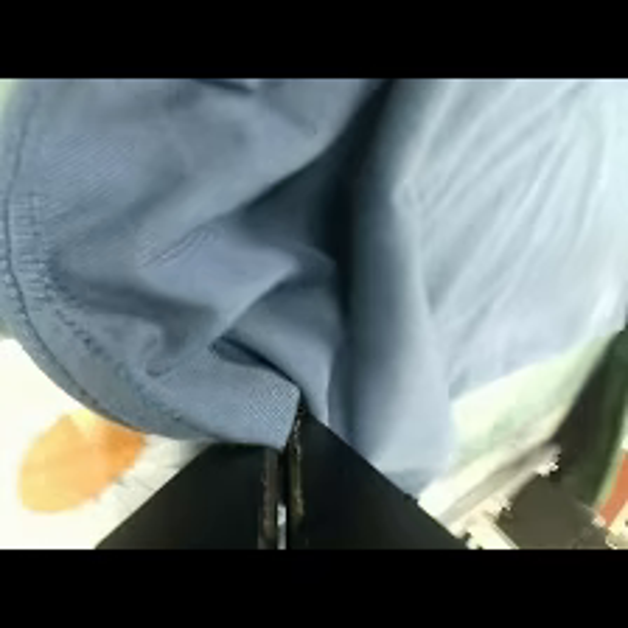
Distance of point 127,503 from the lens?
About 20.1 centimetres from the camera.
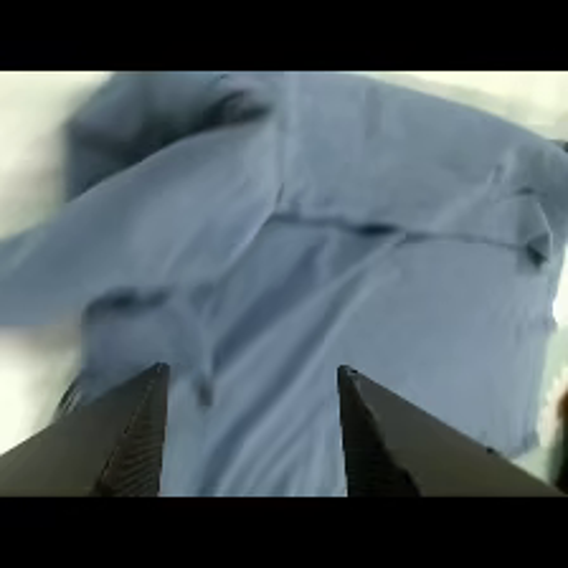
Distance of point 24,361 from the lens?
About 28.6 centimetres from the camera.
